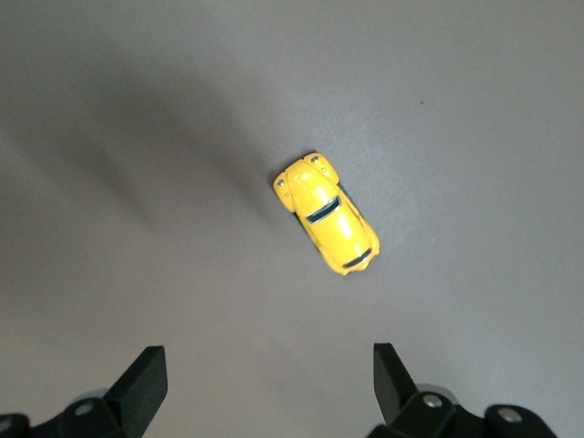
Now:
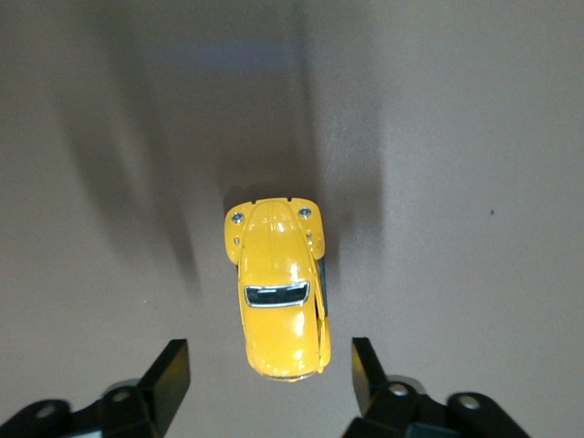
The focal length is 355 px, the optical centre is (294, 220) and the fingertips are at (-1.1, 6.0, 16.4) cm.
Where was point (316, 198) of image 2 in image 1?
[315, 150]
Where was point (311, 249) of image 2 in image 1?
[329, 177]
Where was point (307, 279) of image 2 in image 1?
[336, 194]
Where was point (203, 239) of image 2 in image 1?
[269, 208]
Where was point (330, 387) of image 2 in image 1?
[392, 267]
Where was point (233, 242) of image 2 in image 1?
[285, 196]
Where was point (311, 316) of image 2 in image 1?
[349, 214]
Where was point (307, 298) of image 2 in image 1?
[341, 204]
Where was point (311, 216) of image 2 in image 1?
[319, 159]
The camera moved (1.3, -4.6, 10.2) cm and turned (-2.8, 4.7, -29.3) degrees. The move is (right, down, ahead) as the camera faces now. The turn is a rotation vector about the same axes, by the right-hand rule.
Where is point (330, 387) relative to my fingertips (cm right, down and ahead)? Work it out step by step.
Same point in image 1: (392, 267)
Lens distortion: small
Corrected for the turn = (392, 267) rotated by (2.8, -4.7, 29.3) degrees = (332, 283)
Disparity in y = 283 - 387 = -104 px
Pixels from centre = 283 - 220 = 63 px
Depth = (focal length * move down - pixels from centre * move ahead) / disparity = (355 * (-4.6) - 63 * 10.2) / (-104) = (-1633 - 642.6) / (-104) = -2275.6 / (-104) = 21.9 cm
Right of the camera ~ 2.3 cm
Down from the camera ~ 10.4 cm
Offset = (right, down, depth) - fingertips = (2.3, 10.4, 21.9) - (-1.1, 6.0, 16.4) = (3.4, 4.4, 5.5) cm
Between the fingers? no
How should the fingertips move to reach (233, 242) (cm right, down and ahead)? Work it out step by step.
Same point in image 1: (285, 196)
Lens distortion: small
Corrected for the turn = (285, 196) rotated by (2.8, -4.7, 29.3) degrees = (274, 170)
Disparity in y = 170 - 242 = -72 px
Pixels from centre = 170 - 220 = -50 px
Depth = (focal length * move down - pixels from centre * move ahead) / disparity = (355 * (-4.6) - (-50) * 10.2) / (-72) = (-1633 - (-510)) / (-72) = -1123 / (-72) = 15.6 cm
Right of the camera = (x - centre x) * depth / focal length = (233 - 294) * 15.6 / 355 = -2.7 cm
Down from the camera = (y - centre y) * depth / focal length = (242 - 220) * 15.6 / 355 = 1.0 cm
Offset = (right, down, depth) - fingertips = (-2.7, 1.0, 15.6) - (-1.1, 6.0, 16.4) = (-1.6, -5.0, -0.8) cm
Between the fingers? no
